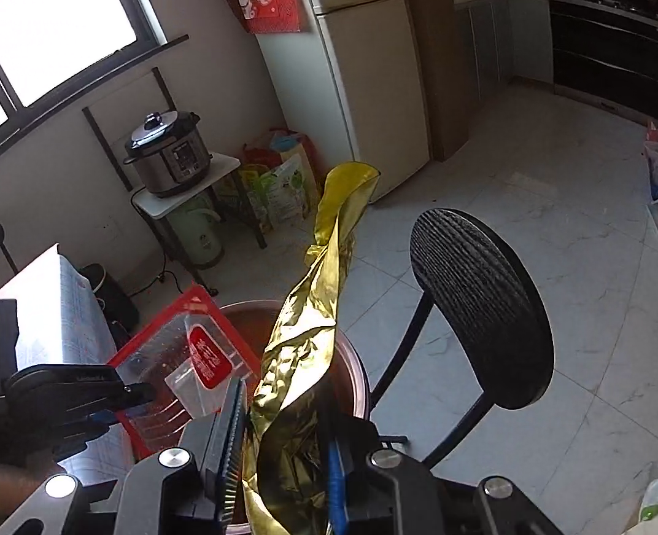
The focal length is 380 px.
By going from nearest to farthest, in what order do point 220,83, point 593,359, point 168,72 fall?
point 593,359 < point 168,72 < point 220,83

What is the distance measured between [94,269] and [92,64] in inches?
36.22

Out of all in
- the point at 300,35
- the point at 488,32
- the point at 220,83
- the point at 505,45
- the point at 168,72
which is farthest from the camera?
the point at 505,45

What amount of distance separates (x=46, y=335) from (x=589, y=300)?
1.499 m

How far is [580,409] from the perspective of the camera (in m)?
0.860

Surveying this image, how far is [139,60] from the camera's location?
49.25 inches

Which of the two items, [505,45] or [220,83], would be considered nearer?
[220,83]

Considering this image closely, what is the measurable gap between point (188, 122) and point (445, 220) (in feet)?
3.640

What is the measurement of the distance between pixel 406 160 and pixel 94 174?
1.384 meters

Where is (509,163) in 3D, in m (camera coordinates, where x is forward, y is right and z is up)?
(1.752, 0.947, 0.539)

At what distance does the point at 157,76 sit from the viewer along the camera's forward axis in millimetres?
1330

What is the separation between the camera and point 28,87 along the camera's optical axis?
1.065 metres

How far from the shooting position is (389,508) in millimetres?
63

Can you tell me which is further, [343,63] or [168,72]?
[168,72]

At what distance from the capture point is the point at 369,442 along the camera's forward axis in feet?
0.274

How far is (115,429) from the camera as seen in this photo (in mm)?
372

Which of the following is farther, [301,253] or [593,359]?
[301,253]

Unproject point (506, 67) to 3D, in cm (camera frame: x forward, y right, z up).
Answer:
(237.3, 140.4, 152.5)

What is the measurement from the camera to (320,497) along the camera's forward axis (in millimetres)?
94

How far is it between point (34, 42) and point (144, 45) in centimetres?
52.0

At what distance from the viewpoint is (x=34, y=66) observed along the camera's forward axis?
104.7cm

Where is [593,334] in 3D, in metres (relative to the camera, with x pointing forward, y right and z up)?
(1.015, 0.887, -0.200)

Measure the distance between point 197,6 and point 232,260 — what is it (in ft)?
3.868
